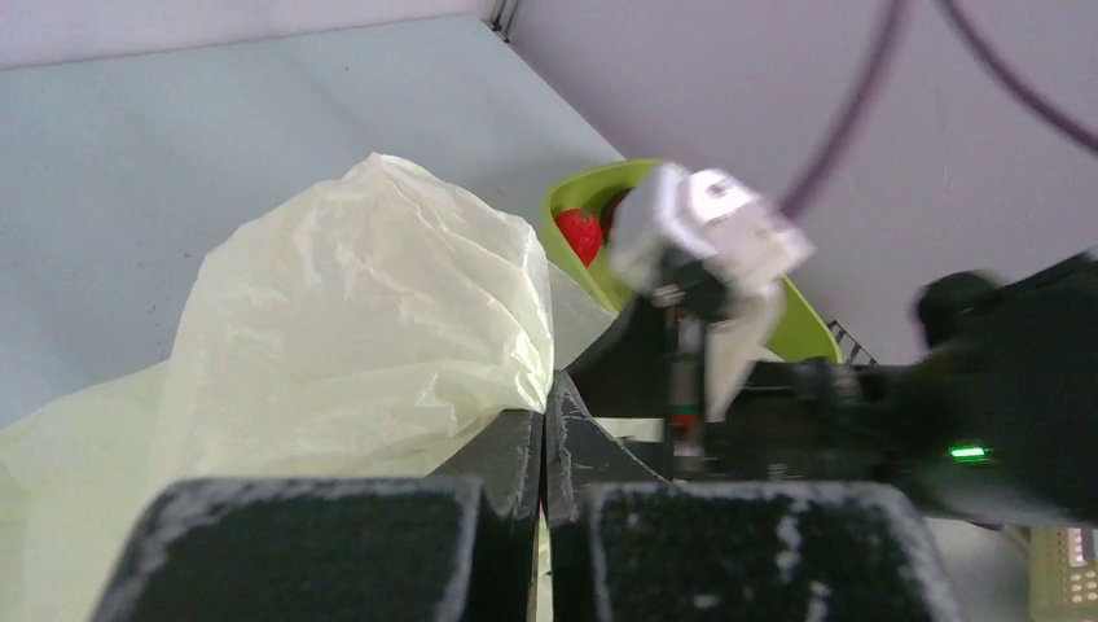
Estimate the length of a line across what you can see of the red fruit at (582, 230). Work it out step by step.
True size ≈ 5.6 cm
Edge pixels: (568, 210), (597, 252)
Apparent size = √((597 - 568)² + (252 - 210)²) = 51 px
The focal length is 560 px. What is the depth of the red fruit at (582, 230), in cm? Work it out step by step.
Depth = focal length · true size / apparent size = 560 · 5.6 / 51 = 61.5 cm
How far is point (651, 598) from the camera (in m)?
0.03
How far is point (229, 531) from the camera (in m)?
0.03
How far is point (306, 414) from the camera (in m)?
0.14
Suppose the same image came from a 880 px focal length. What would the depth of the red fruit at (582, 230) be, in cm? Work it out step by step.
Depth = focal length · true size / apparent size = 880 · 5.6 / 51 = 96.6 cm
